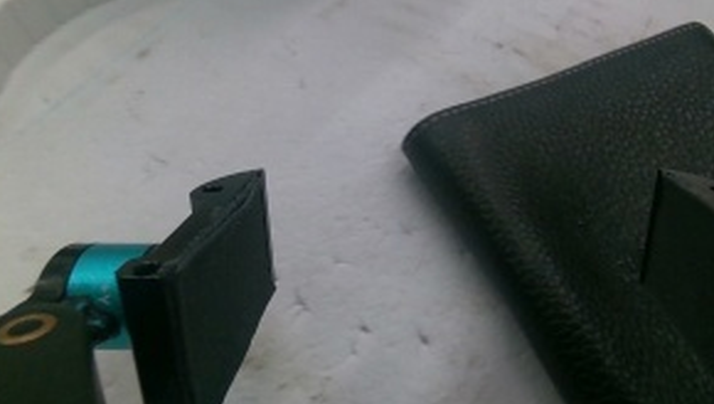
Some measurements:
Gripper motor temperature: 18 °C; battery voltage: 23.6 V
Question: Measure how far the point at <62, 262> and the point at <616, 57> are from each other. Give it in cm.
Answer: About 14.8 centimeters apart.

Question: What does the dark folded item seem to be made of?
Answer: It seems to be made of leather, or something with a similar grain.

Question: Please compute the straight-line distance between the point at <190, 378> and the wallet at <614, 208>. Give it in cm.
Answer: Estimated: 10.3 centimeters.

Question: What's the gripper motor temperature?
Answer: 18 °C

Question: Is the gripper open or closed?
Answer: The gripper is open, with a wide gap between its jaws.

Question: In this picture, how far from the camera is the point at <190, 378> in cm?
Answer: Its depth is about 7.3 centimeters.

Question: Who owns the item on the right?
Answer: Can't tell from the photo.

